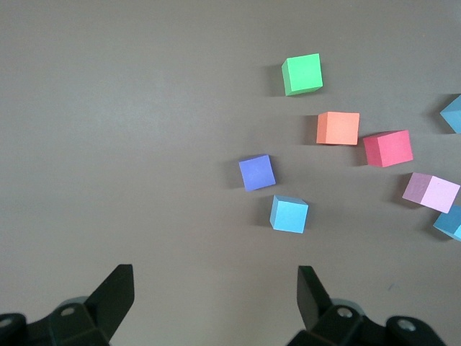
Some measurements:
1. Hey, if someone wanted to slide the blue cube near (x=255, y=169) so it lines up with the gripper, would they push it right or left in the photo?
Left.
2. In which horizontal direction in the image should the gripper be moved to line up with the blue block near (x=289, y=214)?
Right.
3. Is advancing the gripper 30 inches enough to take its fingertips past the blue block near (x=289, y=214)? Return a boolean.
True
